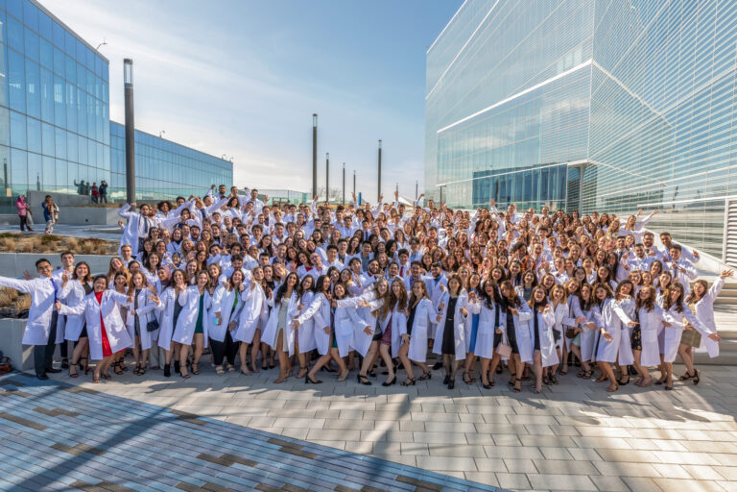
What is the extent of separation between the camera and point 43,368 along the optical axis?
6.35 meters

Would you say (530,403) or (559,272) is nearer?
(530,403)

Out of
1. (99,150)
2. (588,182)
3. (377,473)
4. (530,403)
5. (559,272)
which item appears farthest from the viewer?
(99,150)

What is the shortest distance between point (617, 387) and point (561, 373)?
2.84ft

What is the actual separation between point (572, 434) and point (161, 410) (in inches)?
194

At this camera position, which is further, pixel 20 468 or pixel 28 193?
pixel 28 193

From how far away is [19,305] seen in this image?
30.2 ft

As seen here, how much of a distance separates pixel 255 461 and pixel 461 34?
146 feet

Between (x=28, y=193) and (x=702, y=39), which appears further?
(x=28, y=193)

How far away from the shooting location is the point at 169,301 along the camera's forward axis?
22.0ft

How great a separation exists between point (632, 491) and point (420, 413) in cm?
230

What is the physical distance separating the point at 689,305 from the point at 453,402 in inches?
159

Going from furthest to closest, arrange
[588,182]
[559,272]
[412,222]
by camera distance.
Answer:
[588,182] → [412,222] → [559,272]

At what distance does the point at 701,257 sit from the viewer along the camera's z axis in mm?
12047

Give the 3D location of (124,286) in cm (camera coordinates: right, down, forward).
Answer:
(-380, 63, 669)

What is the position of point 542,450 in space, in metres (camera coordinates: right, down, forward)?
(1.85, 2.16, 4.55)

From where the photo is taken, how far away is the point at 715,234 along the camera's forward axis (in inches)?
453

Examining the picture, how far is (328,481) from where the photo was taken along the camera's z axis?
3.96m

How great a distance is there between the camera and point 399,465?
4.23 metres

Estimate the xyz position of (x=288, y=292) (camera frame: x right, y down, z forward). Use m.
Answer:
(-1.25, 0.72, 6.70)

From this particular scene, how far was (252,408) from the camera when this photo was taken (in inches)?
216

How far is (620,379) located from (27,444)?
305 inches

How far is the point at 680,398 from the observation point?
5980 millimetres
